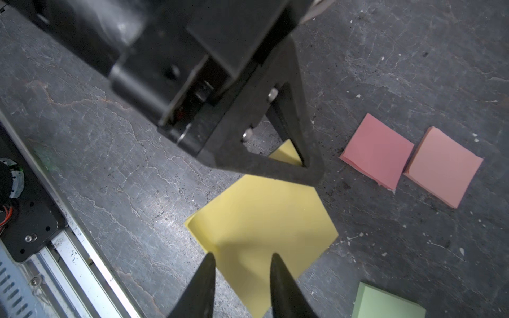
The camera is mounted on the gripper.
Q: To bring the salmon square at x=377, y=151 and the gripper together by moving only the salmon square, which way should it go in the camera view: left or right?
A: left
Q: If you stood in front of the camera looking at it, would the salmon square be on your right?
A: no
